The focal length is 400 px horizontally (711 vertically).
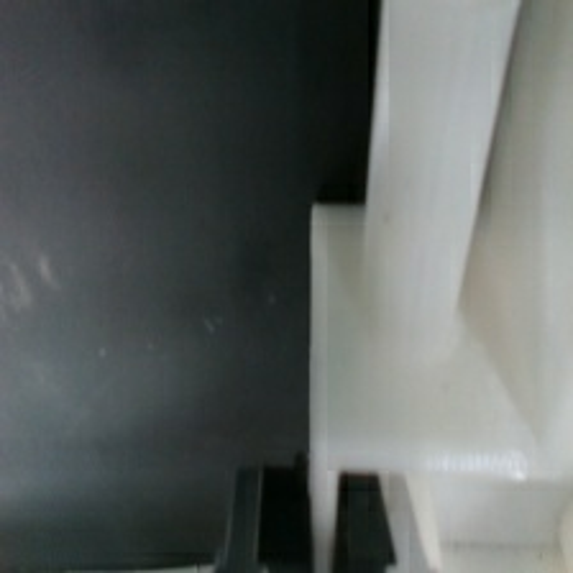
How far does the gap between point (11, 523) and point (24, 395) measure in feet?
0.157

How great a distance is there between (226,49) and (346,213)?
1.03 inches

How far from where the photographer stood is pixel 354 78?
6.5 centimetres

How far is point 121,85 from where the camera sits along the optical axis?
0.232 feet

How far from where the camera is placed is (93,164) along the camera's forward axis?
0.078m

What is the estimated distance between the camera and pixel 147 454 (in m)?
0.117

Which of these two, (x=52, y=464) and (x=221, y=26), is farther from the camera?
(x=52, y=464)

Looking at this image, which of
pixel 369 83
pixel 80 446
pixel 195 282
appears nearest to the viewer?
pixel 369 83

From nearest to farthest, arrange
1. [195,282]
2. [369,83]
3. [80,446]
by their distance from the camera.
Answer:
[369,83] → [195,282] → [80,446]

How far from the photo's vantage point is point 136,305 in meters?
0.092

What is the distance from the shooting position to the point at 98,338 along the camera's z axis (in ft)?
0.320

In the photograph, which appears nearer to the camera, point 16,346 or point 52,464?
point 16,346

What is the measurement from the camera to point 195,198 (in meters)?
0.080

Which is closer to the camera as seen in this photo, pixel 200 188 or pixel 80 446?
pixel 200 188

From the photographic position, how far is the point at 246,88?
2.75 inches

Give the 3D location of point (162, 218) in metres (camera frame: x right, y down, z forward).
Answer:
(-0.026, -0.007, 0.082)

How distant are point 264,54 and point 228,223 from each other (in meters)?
0.022

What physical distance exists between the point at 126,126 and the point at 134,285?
0.023 m

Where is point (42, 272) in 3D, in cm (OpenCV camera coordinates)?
(-5.5, -0.1, 9.0)

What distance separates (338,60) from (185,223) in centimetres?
3.6

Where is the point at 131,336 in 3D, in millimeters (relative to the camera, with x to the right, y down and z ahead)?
(-38, 7, 97)

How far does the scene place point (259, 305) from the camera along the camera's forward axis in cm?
9.1
